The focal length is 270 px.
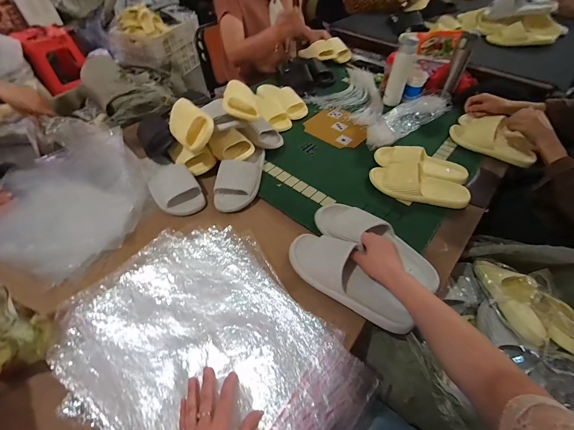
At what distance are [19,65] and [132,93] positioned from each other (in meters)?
1.51

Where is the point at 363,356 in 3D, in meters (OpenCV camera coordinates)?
(0.162, 0.301, 0.584)

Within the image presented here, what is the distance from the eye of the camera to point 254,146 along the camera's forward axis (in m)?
0.81

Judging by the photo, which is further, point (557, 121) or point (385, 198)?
point (557, 121)

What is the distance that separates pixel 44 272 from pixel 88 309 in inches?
6.59

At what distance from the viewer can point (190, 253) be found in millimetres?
583

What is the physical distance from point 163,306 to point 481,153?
38.22 inches

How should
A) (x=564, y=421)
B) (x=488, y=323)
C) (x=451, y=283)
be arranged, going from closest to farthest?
1. (x=564, y=421)
2. (x=488, y=323)
3. (x=451, y=283)

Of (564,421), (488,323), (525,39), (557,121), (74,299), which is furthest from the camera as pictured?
(525,39)

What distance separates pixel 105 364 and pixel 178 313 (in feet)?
0.42

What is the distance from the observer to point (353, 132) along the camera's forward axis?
93.0 cm

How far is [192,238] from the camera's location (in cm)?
60.4

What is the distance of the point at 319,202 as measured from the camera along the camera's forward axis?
72.7 centimetres

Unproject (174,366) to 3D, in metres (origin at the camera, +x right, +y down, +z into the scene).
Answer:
(-0.189, 0.255, 0.463)

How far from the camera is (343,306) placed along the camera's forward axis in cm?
54.0

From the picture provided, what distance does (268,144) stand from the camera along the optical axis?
827mm

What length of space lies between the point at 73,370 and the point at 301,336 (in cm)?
37.0

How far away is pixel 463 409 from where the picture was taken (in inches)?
16.78

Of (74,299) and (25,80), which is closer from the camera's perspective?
(74,299)

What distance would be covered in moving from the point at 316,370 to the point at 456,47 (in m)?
1.18

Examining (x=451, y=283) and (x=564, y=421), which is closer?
(x=564, y=421)

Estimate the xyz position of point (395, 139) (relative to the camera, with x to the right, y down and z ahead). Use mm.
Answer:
(336, -233, 854)

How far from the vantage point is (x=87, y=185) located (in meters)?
0.73
